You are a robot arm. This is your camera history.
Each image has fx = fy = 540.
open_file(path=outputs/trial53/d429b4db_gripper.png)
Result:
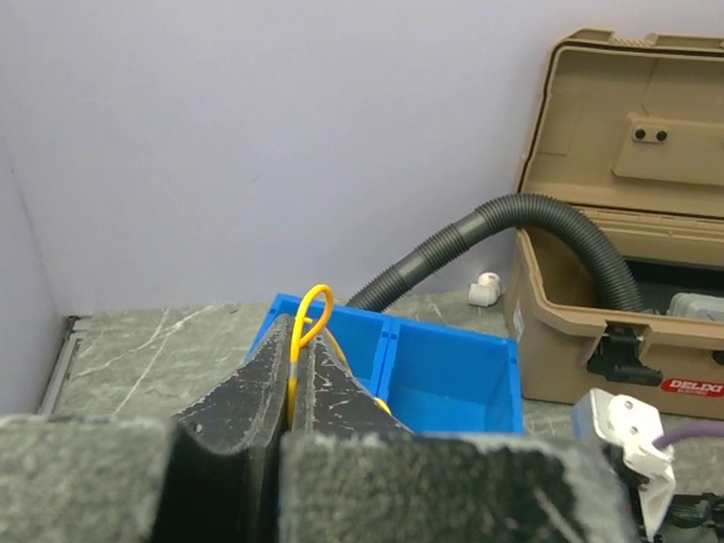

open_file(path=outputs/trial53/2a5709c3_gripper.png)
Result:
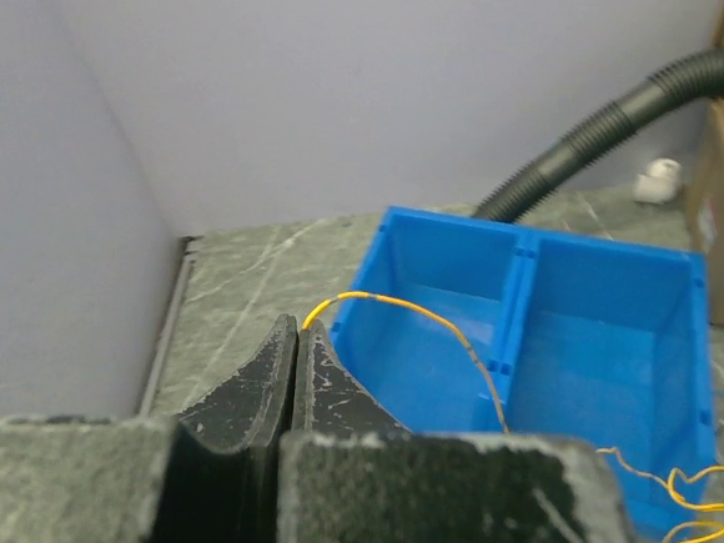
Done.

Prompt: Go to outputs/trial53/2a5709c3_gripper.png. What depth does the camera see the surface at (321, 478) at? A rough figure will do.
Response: Roughly 32 mm.

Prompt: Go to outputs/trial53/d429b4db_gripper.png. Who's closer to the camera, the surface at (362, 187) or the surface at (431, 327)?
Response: The surface at (431, 327), I think.

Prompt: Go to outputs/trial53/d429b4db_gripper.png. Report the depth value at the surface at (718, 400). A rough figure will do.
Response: It's about 703 mm away.

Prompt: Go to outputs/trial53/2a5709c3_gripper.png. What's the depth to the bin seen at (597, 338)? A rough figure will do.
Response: The camera is 587 mm from the bin seen at (597, 338).

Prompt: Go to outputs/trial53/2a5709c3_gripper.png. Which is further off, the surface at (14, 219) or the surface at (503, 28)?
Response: That's the surface at (503, 28).

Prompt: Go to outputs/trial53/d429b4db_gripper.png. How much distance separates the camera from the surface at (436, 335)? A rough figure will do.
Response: It's about 673 mm away.

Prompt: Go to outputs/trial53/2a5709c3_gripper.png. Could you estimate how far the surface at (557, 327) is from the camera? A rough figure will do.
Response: 601 mm, roughly.

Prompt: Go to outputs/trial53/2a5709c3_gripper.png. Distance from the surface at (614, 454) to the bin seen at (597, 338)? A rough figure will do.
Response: Best guess: 128 mm.

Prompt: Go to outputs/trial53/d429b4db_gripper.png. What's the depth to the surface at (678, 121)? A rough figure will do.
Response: It's 748 mm away.

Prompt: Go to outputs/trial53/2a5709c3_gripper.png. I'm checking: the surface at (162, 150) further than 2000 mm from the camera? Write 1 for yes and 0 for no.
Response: 0

